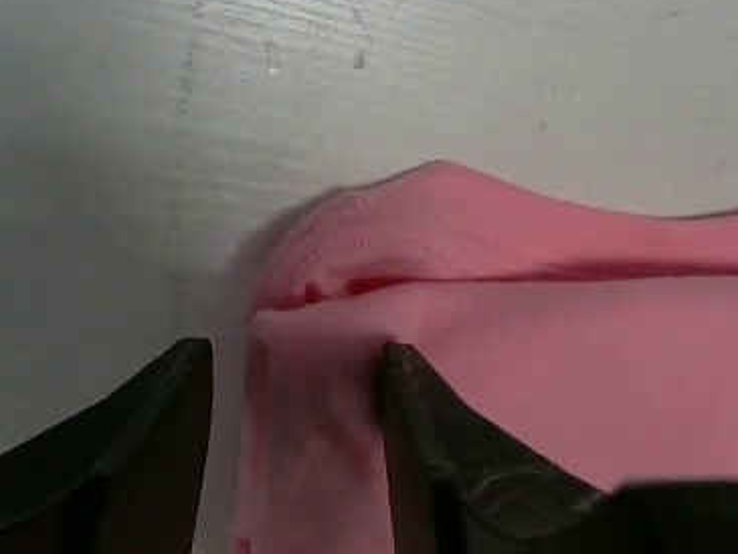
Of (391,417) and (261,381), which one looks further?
(261,381)

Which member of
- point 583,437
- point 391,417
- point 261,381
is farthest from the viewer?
point 583,437

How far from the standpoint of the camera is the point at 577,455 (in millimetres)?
181

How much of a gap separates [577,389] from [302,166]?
7.6 centimetres

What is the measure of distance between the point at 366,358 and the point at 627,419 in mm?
67

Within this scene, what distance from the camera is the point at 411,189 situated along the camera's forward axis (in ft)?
0.528

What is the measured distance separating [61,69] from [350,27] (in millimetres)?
54

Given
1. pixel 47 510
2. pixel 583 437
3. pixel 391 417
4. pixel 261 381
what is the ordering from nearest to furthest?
pixel 47 510, pixel 391 417, pixel 261 381, pixel 583 437

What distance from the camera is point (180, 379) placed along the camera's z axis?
4.71 inches

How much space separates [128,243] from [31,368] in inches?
1.26

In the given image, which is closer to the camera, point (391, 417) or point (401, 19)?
point (391, 417)

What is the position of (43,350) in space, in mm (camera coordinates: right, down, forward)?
(-64, 15, 153)

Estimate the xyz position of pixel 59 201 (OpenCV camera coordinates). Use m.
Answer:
(-0.057, -0.014, 0.144)

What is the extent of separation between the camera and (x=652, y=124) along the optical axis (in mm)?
181

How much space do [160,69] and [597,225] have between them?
0.100 meters

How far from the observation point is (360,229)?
6.15 inches

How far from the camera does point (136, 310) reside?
0.513 feet

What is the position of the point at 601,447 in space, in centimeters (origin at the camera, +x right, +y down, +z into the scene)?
(5.2, 3.9, 18.3)

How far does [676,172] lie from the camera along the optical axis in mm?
188

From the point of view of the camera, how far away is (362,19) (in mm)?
151

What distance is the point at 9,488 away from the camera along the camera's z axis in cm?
7.8
